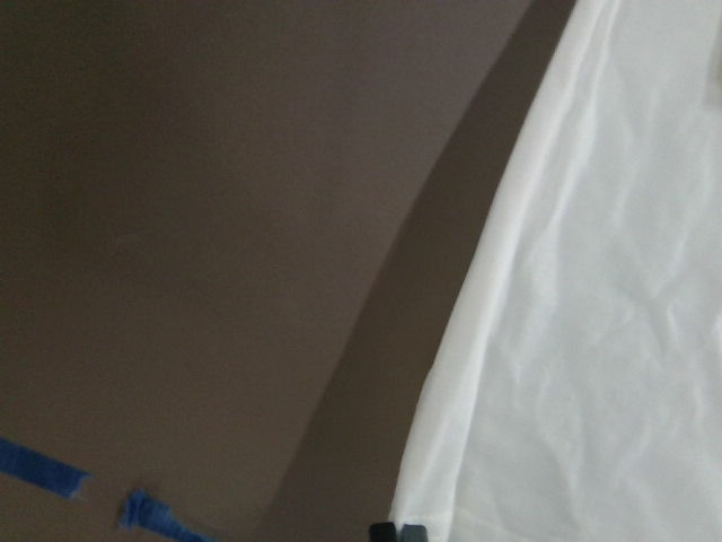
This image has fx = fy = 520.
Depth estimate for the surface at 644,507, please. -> ~213 millimeters
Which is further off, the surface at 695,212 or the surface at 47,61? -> the surface at 695,212
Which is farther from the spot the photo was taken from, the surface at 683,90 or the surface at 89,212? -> the surface at 683,90
